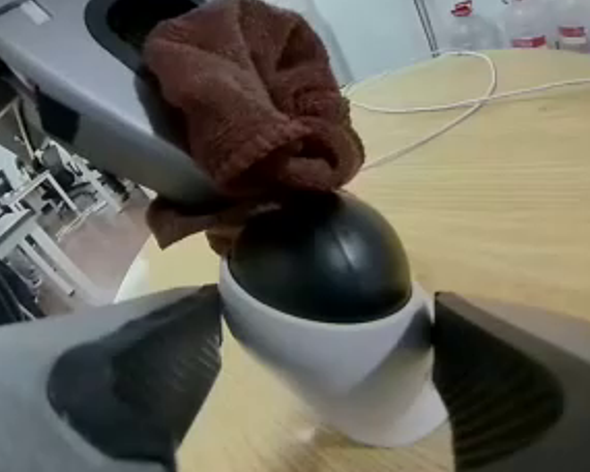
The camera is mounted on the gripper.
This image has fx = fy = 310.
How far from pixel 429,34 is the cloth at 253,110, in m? ~1.783 meters
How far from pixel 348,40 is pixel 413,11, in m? ~0.411 meters
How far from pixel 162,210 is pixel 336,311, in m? ~0.059 meters
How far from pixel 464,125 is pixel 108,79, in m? ~0.333 meters
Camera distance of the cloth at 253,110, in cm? ~6.5 centimeters
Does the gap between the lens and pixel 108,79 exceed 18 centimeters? No
